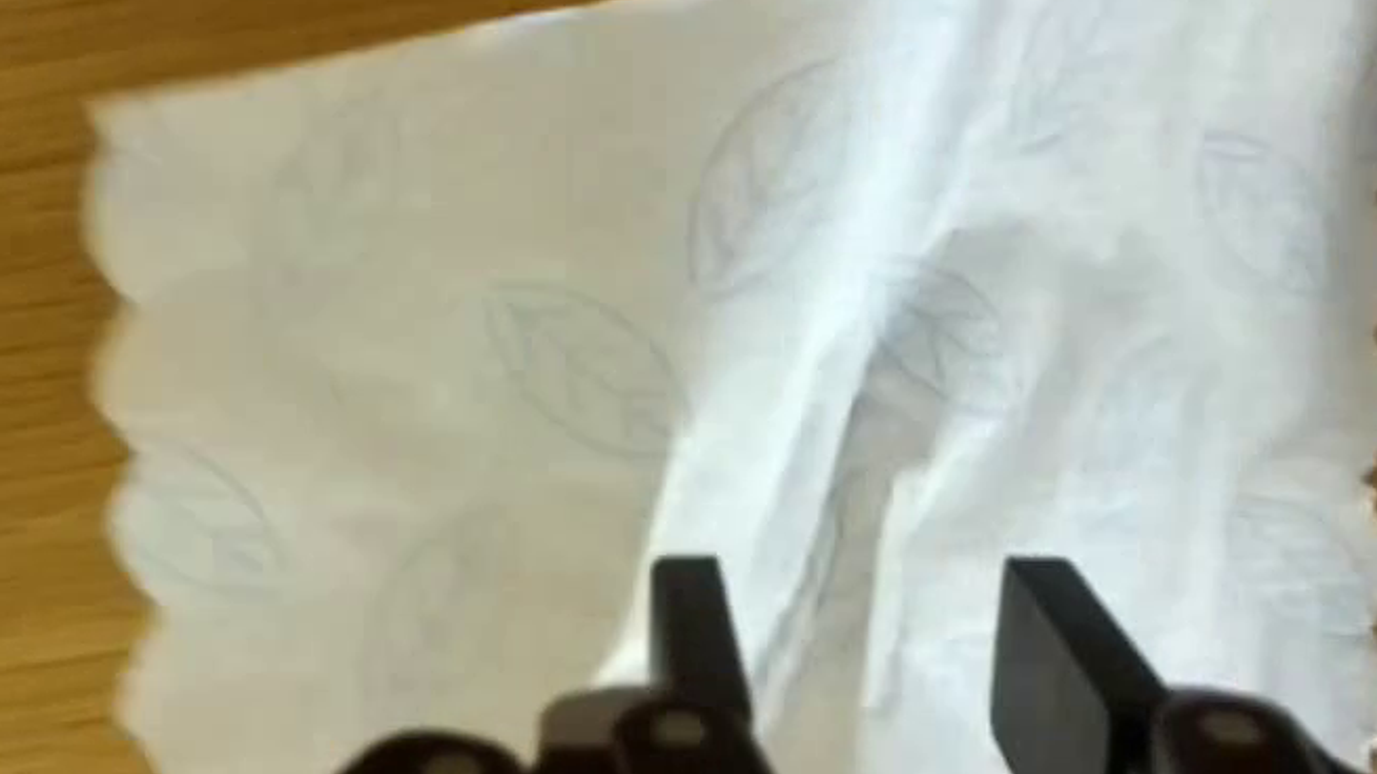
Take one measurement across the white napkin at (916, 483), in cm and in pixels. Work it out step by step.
Actual size ~ 23.9 cm
Edge pixels: (109, 533), (1376, 455)
Size in the image = sqrt((1376 - 109)**2 + (533 - 455)**2) = 1269 px
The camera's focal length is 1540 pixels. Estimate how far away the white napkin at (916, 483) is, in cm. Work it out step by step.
Depth = focal length * actual size / size in the image = 1540 * 23.9 / 1269 = 29.0 cm
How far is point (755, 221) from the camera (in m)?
0.278
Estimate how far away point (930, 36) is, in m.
0.272
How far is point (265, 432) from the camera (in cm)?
28.2
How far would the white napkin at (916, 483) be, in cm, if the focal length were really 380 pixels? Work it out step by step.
Depth = focal length * actual size / size in the image = 380 * 23.9 / 1269 = 7.2 cm
